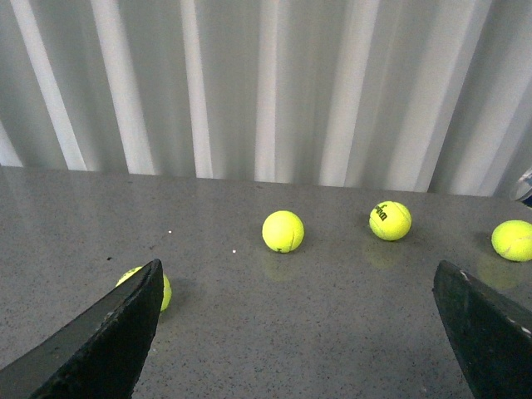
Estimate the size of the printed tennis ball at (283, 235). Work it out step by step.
True size ≈ 6.6 cm
Opposite edges: (283, 210), (283, 252)
Size in the image = 252 - 210 = 42 px
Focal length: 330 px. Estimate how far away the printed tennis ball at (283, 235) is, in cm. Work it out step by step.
Distance from the camera = focal length * true size / size in the image = 330 * 6.6 / 42 = 51.9 cm
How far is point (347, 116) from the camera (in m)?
0.67
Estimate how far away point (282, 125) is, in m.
0.68
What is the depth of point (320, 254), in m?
0.55
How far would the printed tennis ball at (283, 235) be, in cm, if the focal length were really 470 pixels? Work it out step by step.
Distance from the camera = focal length * true size / size in the image = 470 * 6.6 / 42 = 73.9 cm
